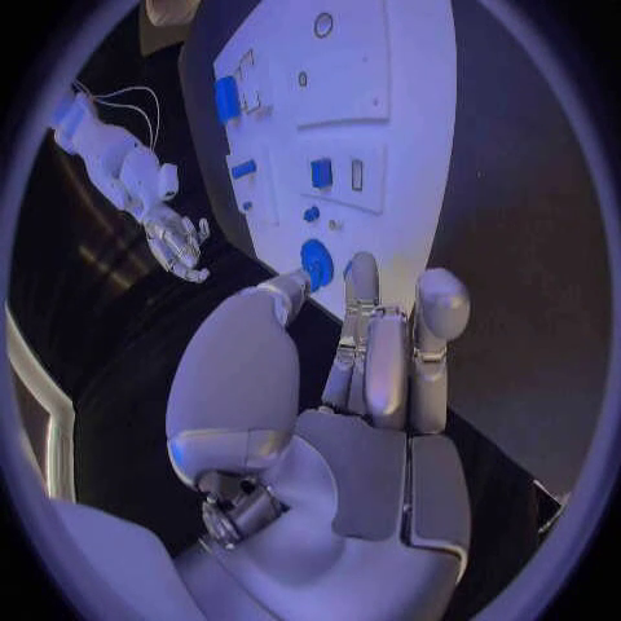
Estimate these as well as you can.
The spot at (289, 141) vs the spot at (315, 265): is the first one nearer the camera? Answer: yes
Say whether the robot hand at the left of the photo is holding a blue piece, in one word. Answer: No
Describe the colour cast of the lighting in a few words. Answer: Bluish-purple tint
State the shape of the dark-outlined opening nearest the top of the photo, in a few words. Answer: Round
